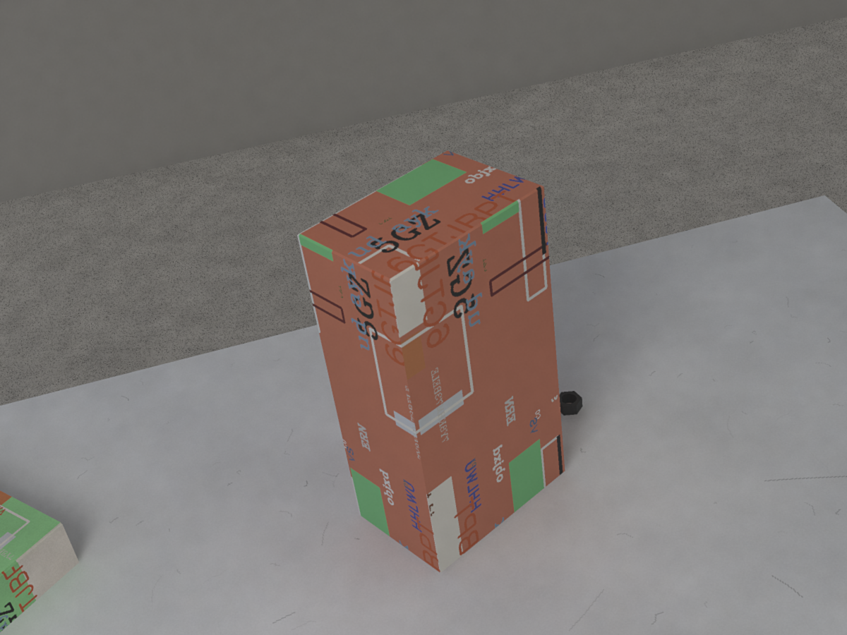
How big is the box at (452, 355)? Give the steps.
Real size ≈ 18.5 cm
Opposite edges: (411, 171), (491, 531)
Size in the image = √((491 − 411)² + (531 − 171)²) = 369 px
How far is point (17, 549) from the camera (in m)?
0.564
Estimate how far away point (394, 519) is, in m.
0.564
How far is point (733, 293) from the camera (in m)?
0.711
